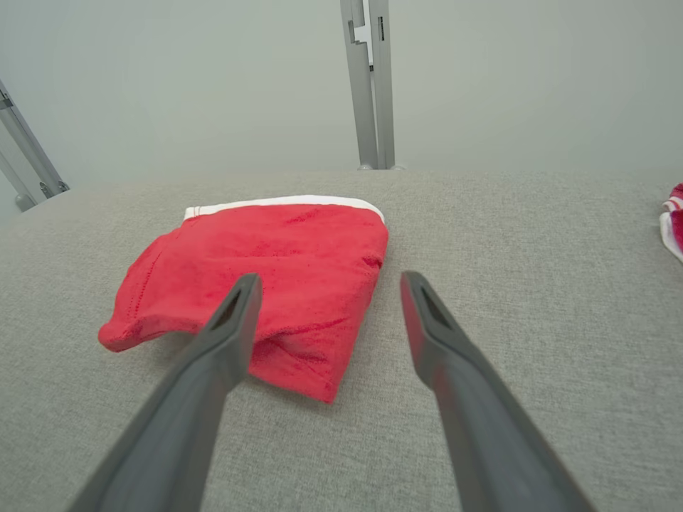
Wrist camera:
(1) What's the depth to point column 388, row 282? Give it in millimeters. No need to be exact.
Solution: 258 millimeters.
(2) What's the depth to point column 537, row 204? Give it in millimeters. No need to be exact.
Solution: 319 millimeters.
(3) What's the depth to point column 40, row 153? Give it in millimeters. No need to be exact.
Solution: 1013 millimeters.
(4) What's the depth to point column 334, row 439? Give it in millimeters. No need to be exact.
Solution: 180 millimeters.
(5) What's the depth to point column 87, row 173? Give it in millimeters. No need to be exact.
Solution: 1023 millimeters.
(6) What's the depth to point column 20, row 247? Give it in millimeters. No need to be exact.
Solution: 408 millimeters.
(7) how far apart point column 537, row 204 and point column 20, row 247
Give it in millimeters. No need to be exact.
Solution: 586 millimeters.
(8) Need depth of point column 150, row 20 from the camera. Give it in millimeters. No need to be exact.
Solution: 682 millimeters.
